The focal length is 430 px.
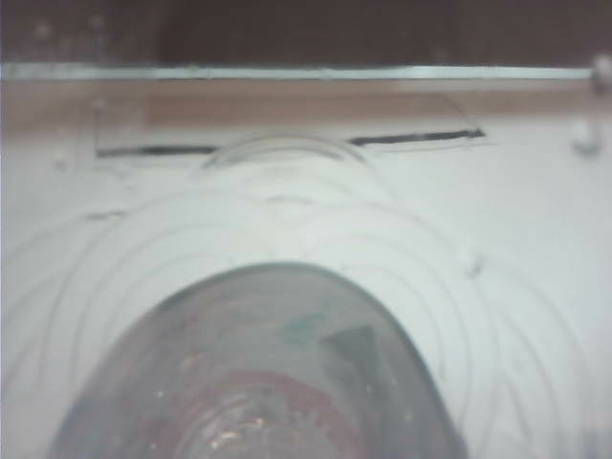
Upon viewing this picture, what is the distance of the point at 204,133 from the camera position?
387mm

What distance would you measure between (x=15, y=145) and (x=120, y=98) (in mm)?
110

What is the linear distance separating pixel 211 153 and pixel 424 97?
11.01 inches

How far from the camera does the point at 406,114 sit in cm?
47.4

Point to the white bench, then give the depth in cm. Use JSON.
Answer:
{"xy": [535, 240], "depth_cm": 33.5}

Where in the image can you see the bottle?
(259, 374)

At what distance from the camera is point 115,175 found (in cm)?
32.4

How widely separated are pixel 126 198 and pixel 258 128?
0.147 meters

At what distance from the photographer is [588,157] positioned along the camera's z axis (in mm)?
455

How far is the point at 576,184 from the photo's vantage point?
410mm

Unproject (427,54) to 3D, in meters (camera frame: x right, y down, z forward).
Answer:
(0.136, -0.210, 0.520)

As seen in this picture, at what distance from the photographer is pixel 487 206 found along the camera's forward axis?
0.362 m

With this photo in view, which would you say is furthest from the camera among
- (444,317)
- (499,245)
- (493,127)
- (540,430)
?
(493,127)

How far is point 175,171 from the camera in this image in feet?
1.108

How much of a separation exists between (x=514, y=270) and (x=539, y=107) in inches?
12.81

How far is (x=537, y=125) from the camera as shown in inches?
19.60

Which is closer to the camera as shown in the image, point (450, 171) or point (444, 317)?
point (444, 317)

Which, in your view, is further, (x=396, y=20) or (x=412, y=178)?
(x=396, y=20)

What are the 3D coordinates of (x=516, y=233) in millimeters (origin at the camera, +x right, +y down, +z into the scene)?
(157, 2, 338)
